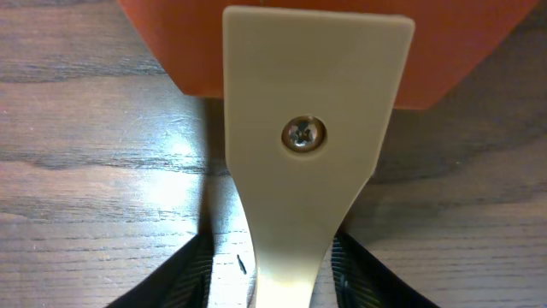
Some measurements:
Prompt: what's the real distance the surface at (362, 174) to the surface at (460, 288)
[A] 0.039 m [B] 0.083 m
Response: B

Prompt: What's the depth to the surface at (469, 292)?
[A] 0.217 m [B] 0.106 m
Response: B

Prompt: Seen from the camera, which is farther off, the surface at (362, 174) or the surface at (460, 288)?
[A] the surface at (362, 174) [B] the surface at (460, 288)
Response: B

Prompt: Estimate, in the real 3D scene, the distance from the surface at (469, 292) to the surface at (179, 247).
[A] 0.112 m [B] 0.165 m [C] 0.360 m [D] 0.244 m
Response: A

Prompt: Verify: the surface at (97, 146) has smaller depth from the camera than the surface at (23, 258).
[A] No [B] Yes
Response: B

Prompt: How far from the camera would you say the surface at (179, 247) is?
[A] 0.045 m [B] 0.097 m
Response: B

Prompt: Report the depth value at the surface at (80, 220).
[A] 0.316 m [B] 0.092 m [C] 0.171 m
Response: B

